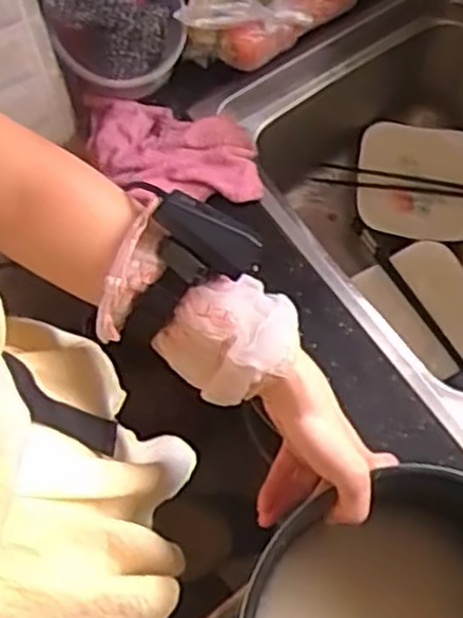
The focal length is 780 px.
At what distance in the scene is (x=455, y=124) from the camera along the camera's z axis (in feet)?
3.50

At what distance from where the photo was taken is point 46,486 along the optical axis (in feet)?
1.61

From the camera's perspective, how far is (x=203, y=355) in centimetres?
52.6

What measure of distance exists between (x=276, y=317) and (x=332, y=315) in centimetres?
24.7

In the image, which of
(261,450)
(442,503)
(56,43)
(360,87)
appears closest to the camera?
(442,503)

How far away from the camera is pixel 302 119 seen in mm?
1032

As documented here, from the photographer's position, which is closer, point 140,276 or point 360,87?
point 140,276

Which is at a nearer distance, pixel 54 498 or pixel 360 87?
pixel 54 498

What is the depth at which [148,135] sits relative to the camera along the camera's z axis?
81.6cm

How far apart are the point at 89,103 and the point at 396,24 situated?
1.311ft

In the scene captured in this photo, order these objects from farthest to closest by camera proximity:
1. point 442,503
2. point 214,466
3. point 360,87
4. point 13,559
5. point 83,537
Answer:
1. point 214,466
2. point 360,87
3. point 442,503
4. point 83,537
5. point 13,559

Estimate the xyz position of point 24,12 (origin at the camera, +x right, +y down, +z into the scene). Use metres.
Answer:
(-0.177, -0.254, 0.660)

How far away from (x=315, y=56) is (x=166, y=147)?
223 mm

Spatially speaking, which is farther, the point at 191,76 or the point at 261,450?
the point at 261,450

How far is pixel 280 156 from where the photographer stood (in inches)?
41.25

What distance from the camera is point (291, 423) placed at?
21.16 inches

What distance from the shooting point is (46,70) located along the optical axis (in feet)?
2.44

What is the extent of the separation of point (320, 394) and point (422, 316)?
19.33 inches

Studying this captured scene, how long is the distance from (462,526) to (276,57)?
0.53 metres

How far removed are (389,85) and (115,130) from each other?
0.42m

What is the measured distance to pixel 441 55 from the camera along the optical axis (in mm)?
994

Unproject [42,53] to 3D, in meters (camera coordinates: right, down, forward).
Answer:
(-0.175, -0.237, 0.718)

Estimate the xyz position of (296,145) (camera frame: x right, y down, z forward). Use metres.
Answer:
(0.090, -0.224, 1.055)
